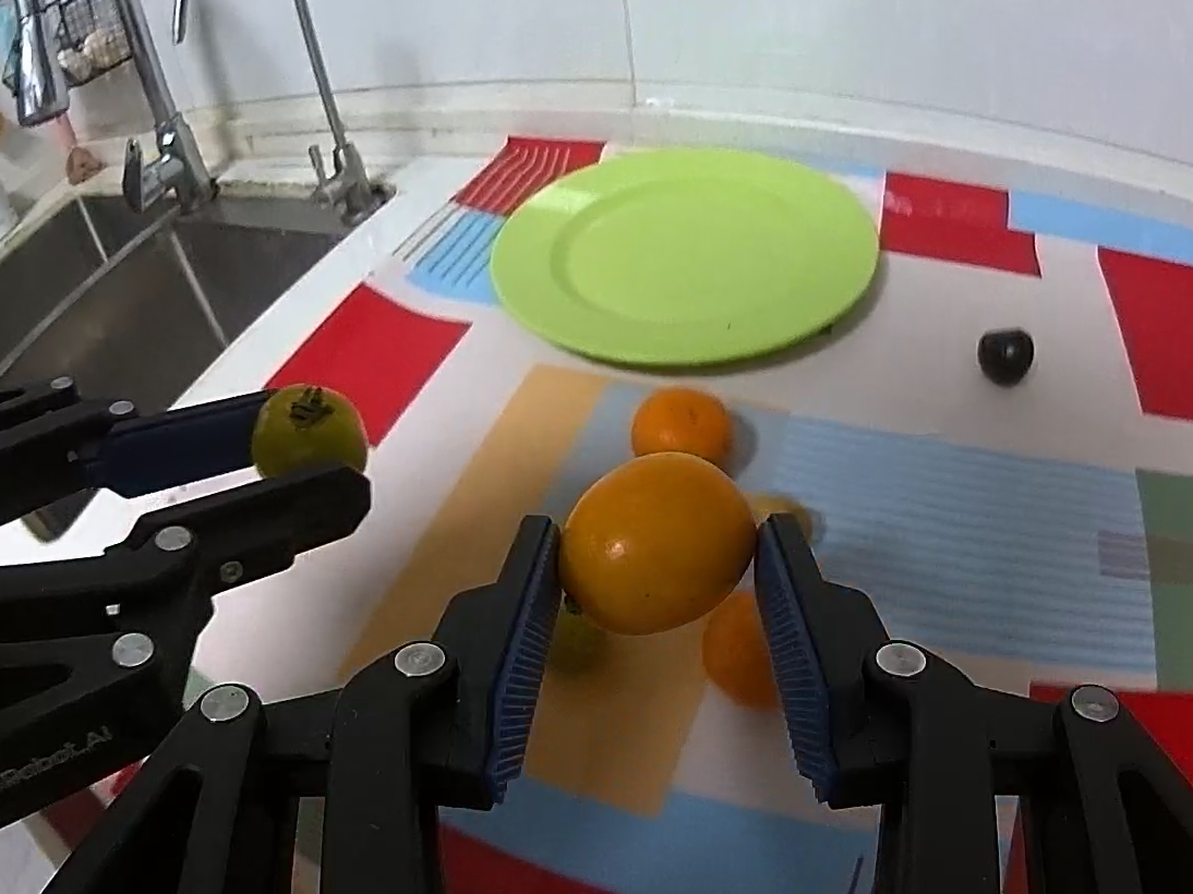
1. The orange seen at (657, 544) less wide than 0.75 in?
nope
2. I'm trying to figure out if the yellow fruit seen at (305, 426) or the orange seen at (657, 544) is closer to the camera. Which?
the orange
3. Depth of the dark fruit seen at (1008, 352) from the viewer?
28.7 cm
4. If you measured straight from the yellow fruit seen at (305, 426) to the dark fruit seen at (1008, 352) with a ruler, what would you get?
28.8 cm
